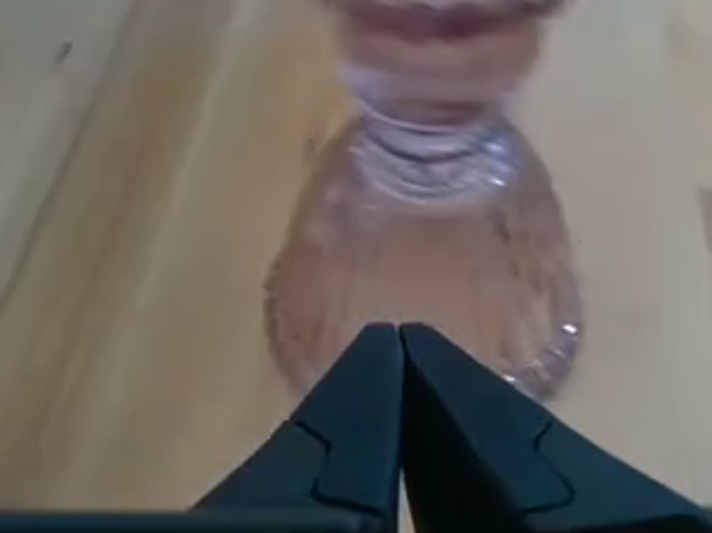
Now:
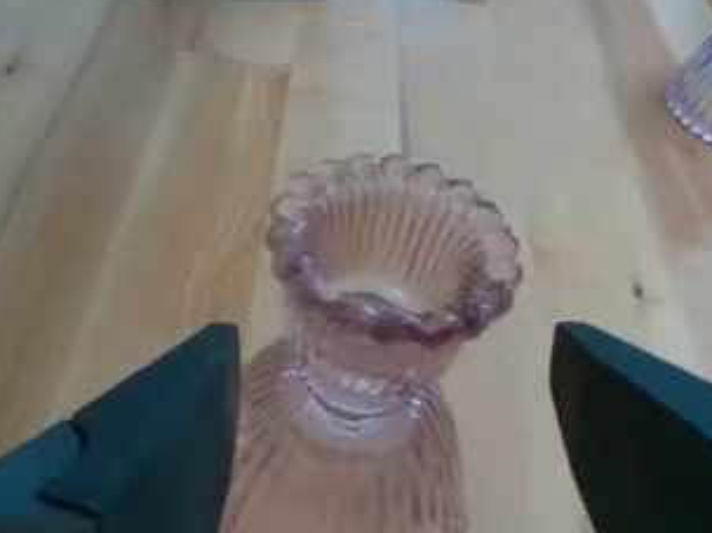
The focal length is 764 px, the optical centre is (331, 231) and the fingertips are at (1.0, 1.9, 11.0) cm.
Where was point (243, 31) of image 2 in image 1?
out of view
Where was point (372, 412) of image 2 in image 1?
[455, 149]
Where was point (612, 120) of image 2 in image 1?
out of view
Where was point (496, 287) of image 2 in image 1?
out of view
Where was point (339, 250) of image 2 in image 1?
out of view
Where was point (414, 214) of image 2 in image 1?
out of view
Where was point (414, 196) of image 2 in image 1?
out of view
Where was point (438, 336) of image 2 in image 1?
[513, 16]
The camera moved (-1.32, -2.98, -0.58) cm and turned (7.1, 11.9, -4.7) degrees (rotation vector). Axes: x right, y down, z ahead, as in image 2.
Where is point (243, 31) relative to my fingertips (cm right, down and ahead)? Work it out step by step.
Match in image 1: out of view, so can't triangulate
Depth by eye ≈ 33.1 cm
Right of the camera = (x − centre x) × depth / focal length = (243 − 331) × 33.1 / 764 = -3.8 cm
Down from the camera = (y − centre y) × depth / focal length = (31 − 231) × 33.1 / 764 = -8.7 cm
Offset = (right, down, depth) − fingertips = (-3.8, -8.7, 33.1) − (1.0, 1.9, 11.0) = (-4.8, -10.6, 22.1) cm
Between the fingers? no
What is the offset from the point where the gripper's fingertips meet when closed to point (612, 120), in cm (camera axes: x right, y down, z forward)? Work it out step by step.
Match in image 1: out of view, so can't triangulate
Depth by eye ≈ 32.2 cm
Right of the camera = (x − centre x) × depth / focal length = (612 − 331) × 32.2 / 764 = 11.8 cm
Down from the camera = (y − centre y) × depth / focal length = (120 − 231) × 32.2 / 764 = -4.7 cm
Offset = (right, down, depth) − fingertips = (11.8, -4.7, 32.2) − (1.0, 1.9, 11.0) = (10.8, -6.6, 21.2) cm
Between the fingers? no
